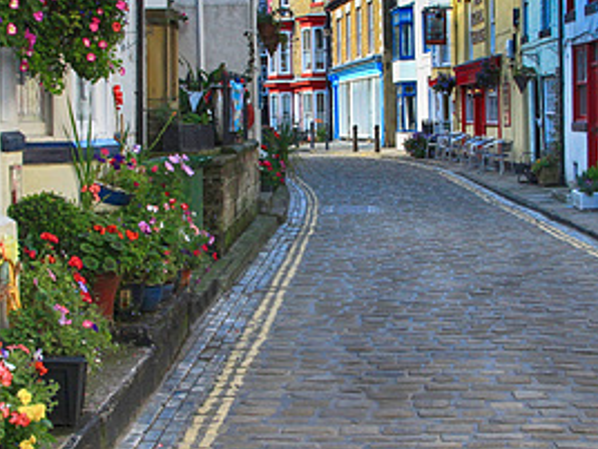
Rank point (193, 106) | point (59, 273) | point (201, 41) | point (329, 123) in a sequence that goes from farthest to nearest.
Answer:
1. point (329, 123)
2. point (201, 41)
3. point (193, 106)
4. point (59, 273)

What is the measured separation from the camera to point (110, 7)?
7.29 m

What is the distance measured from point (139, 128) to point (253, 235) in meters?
2.12

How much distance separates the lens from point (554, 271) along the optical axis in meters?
12.8

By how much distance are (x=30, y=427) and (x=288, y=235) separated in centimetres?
1202

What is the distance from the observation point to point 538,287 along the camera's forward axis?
1169cm

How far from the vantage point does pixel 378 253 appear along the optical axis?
1453 cm

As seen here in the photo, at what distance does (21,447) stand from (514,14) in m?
26.5

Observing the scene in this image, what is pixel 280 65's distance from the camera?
66.5 m

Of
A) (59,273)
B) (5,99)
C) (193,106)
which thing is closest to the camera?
(59,273)

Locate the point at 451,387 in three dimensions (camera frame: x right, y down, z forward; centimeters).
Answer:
(103, 109, 766)

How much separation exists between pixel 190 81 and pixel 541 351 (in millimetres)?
10527

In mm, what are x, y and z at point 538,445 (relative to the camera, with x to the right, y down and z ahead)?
(1328, 1219, 6306)

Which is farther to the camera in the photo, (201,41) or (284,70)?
(284,70)

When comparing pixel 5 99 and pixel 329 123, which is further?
pixel 329 123

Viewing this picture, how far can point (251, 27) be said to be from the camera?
2430 cm

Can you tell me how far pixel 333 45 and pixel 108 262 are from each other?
177 feet

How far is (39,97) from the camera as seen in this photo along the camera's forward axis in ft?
34.6

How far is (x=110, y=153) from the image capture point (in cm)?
1005

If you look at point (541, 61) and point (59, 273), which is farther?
point (541, 61)

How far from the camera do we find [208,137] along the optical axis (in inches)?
651

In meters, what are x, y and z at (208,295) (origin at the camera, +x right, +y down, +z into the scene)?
(-0.85, 0.67, 10.84)

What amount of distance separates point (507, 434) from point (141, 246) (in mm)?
3223
